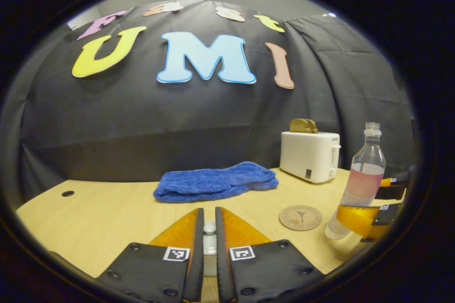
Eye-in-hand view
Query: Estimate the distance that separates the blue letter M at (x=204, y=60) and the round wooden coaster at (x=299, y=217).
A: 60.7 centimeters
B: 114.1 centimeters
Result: A
